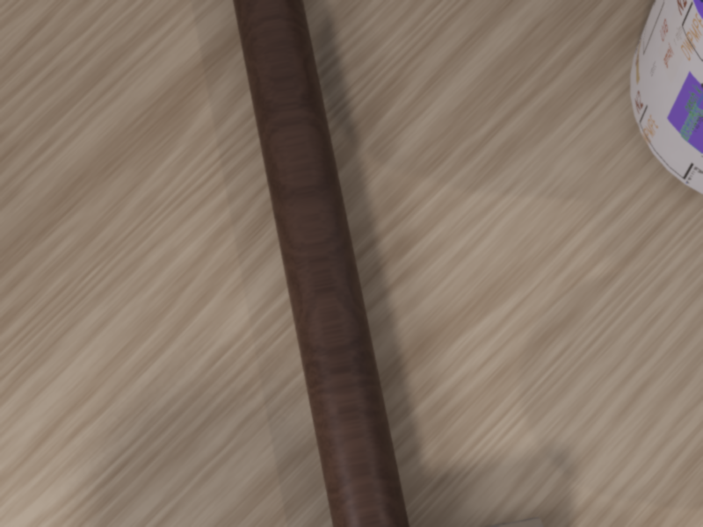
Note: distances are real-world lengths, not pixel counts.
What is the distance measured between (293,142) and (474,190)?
6.9 centimetres

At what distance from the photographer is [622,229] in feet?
1.866

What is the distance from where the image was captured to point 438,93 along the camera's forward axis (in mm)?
584

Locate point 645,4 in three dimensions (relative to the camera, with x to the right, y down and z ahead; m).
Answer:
(0.108, -0.096, 0.590)

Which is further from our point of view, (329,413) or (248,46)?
(248,46)

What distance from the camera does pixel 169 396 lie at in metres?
0.558

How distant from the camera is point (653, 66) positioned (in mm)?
530

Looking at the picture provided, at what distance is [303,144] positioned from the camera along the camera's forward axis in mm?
553

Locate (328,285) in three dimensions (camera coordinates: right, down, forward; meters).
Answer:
(-0.008, 0.008, 0.540)

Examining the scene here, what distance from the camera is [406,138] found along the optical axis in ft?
1.902

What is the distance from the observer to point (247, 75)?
573 mm

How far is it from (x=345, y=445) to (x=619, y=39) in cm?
18.4

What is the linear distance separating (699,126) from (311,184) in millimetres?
131

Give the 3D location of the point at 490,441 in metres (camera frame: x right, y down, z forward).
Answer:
(0.048, 0.061, 0.551)

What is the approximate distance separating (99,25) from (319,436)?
178mm

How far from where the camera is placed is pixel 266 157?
55.9cm

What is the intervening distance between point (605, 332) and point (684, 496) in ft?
0.205

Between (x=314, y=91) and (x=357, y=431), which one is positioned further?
(x=314, y=91)

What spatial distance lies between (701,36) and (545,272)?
0.122 metres

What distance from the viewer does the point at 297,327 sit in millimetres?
545
